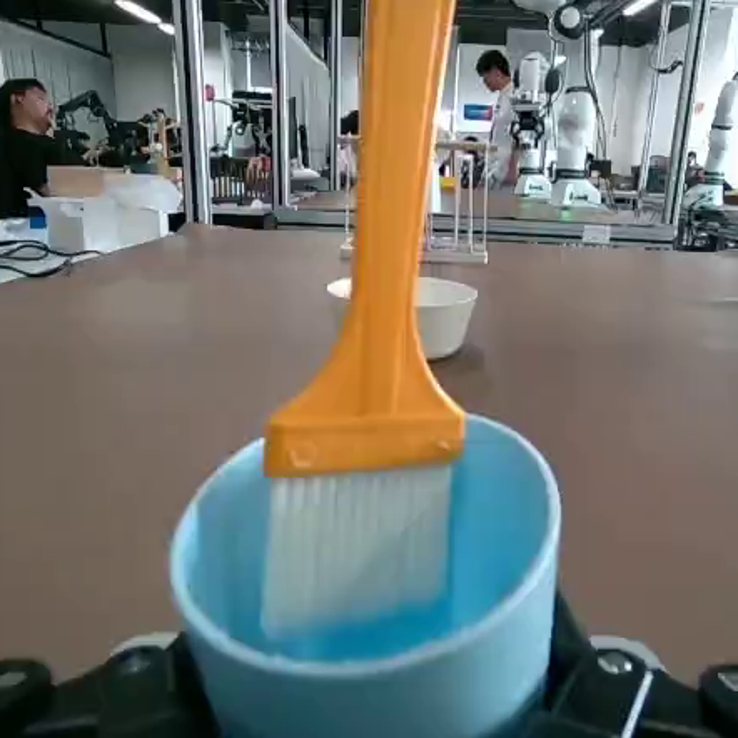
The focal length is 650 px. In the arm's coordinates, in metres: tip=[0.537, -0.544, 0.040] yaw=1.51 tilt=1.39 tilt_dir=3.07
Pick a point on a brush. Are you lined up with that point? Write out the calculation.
Brush: at (378, 303)
Where the gripper would land if lowered straight down: (396, 735)
Gap right in the picture ≈ -0.003 m
Gap up in the picture ≈ -0.025 m, after correcting for the viewing angle (in raw pixels, the point is above the landing spot)
Picture right, in the arm's axes = (cos(yaw), sin(yaw)) = (cos(1.51), sin(1.51)) = (0.061, 0.998)
Picture up, in the arm's axes = (-sin(yaw), cos(yaw)) = (-0.998, 0.061)
Move = gap right * picture right + gap up * picture up = -0.003 * (0.061, 0.998) + (-0.025) * (-0.998, 0.061) = (0.025, -0.005) m
Goal = tip + move = (0.537, -0.544) + (0.025, -0.005) = (0.562, -0.549) m
Distance to move = sqrt(0.025^2 + (-0.005)^2) = 0.025 m
Lined up (within 0.02 m)? 0.025 >= 0.02, so no
